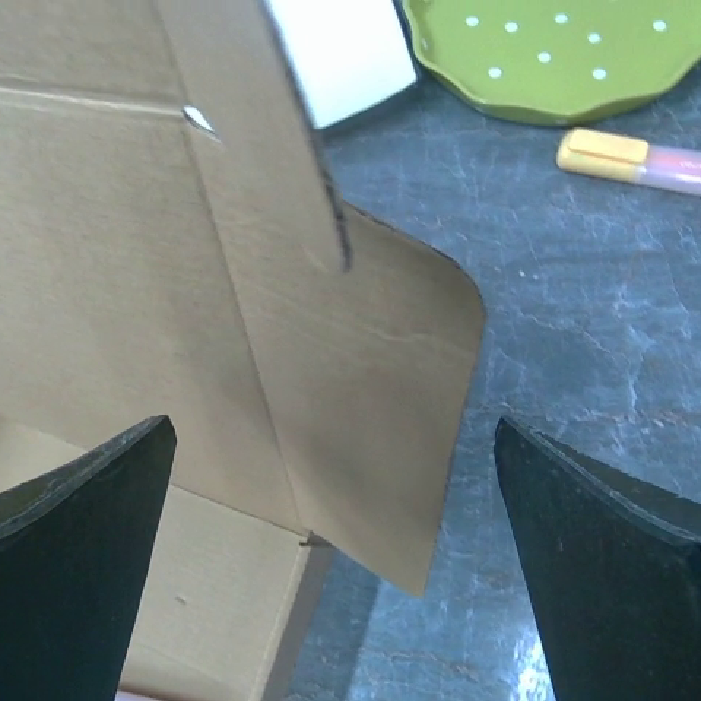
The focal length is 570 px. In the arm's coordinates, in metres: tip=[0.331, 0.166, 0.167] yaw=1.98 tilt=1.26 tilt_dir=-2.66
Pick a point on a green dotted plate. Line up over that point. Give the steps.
Green dotted plate: pixel (536, 62)
Where the gripper would land: (402, 505)
Error right in the picture ≈ 0.097 m
Error up in the picture ≈ 0.258 m
Picture right, in the arm's axes = (cos(yaw), sin(yaw)) = (cos(1.98), sin(1.98)) = (-0.398, 0.917)
Picture up, in the arm's axes = (-sin(yaw), cos(yaw)) = (-0.917, -0.398)
Move = error right * picture right + error up * picture up = 0.097 * (-0.398, 0.917) + 0.258 * (-0.917, -0.398) = (-0.275, -0.014) m
Target = tip + move = (0.331, 0.166) + (-0.275, -0.014) = (0.056, 0.152) m
Distance to move = sqrt((-0.275)^2 + (-0.014)^2) = 0.275 m
Lined up before the move (within 0.02 m)? 0.275 >= 0.02, so no
